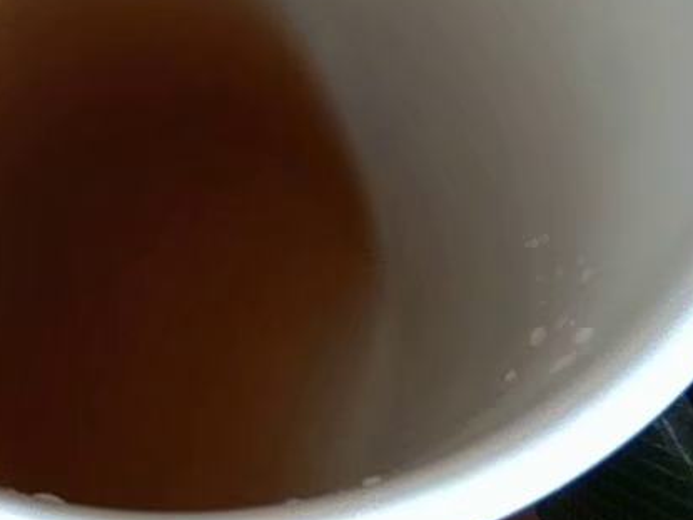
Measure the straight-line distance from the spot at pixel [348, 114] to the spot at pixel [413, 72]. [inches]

Roughly 0.5 inches in a straight line.

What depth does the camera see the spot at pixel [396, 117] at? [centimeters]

Roughly 11.4 centimeters from the viewpoint.

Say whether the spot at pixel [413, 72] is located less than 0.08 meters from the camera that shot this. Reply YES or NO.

NO.

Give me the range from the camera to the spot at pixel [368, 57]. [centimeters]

Looks like 11.1 centimeters.

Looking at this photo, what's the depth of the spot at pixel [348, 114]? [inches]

Its depth is about 4.7 inches.

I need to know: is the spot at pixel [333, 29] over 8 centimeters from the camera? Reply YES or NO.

YES.

